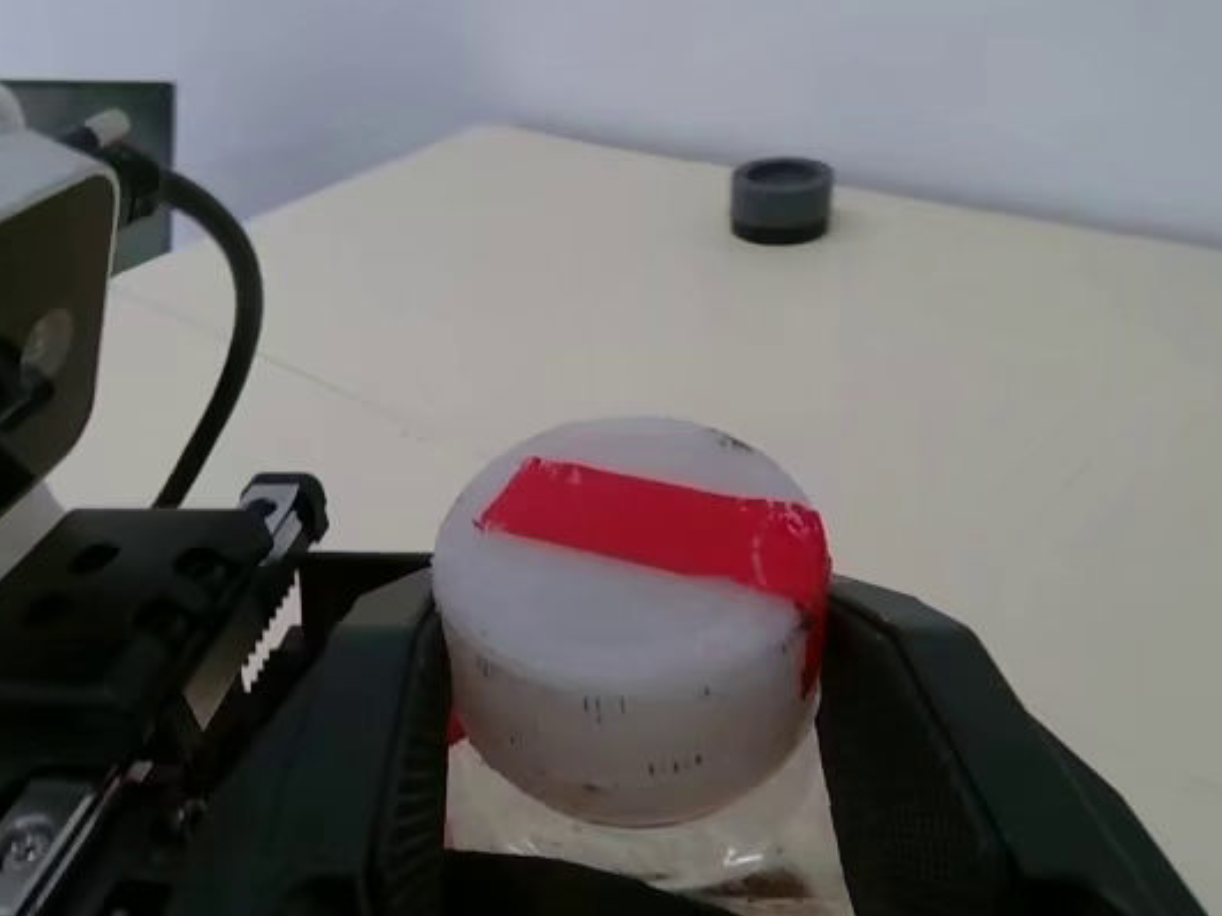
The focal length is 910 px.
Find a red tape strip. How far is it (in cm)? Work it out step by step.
Pixel: (758, 544)
Edge pixels: (527, 458), (825, 609)
Apparent size = √((825 - 527)² + (609 - 458)²) = 334 px
True size ≈ 3.4 cm
Depth = focal length · true size / apparent size = 910 · 3.4 / 334 = 9.3 cm
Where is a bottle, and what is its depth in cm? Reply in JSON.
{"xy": [634, 569], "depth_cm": 8.5}
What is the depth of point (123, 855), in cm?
9.9
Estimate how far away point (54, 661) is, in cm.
11.0
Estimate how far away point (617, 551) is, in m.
0.087
